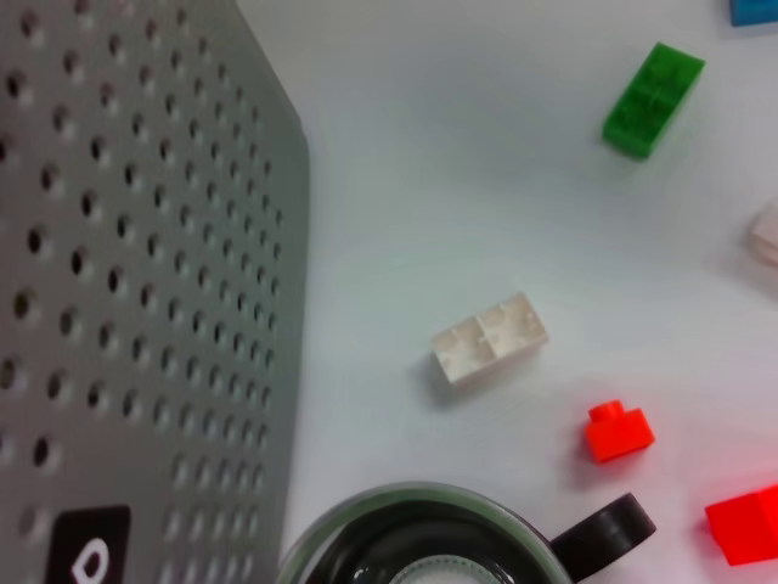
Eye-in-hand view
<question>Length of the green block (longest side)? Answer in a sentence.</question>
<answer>That's around 3.3 cm.</answer>
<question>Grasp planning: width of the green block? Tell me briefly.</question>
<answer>Something like 1.6 cm.</answer>
